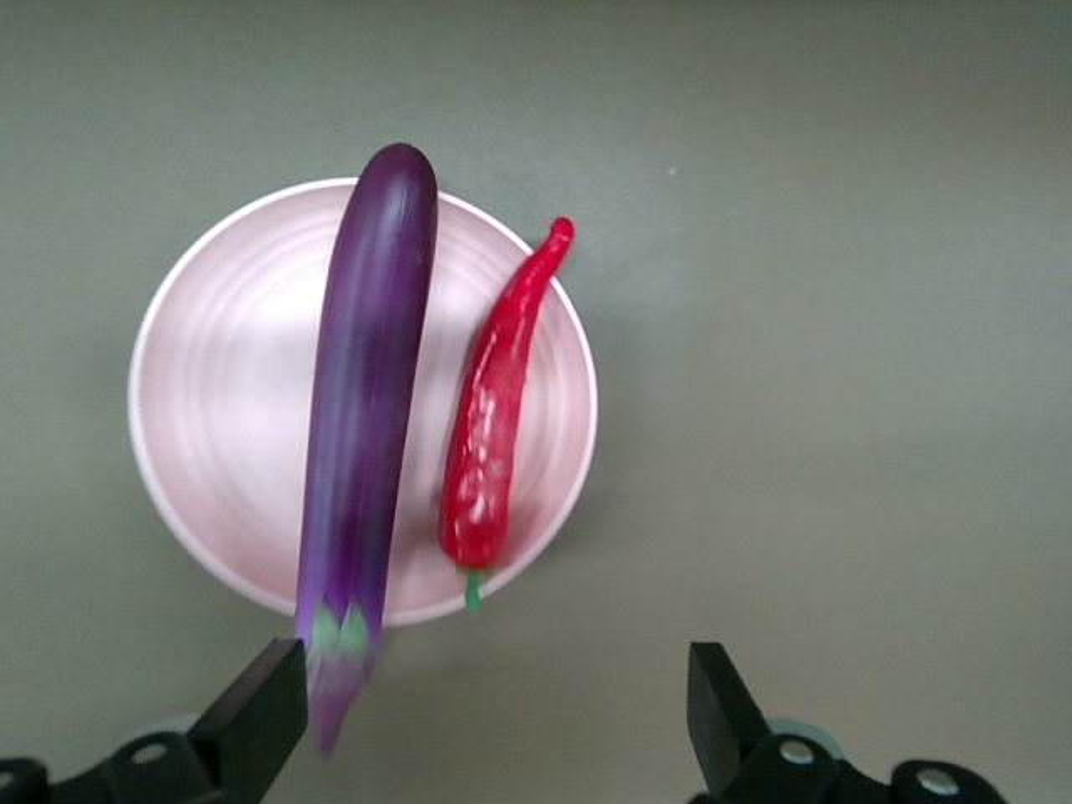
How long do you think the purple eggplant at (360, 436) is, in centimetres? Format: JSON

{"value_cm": 24}

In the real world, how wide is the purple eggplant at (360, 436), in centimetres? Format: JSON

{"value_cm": 4}

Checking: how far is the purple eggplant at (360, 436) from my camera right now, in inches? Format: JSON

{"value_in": 10}

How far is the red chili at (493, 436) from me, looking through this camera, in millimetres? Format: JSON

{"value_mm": 279}

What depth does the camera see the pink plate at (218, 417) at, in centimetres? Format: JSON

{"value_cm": 29}

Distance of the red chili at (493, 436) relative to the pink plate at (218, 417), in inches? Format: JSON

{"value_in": 5}

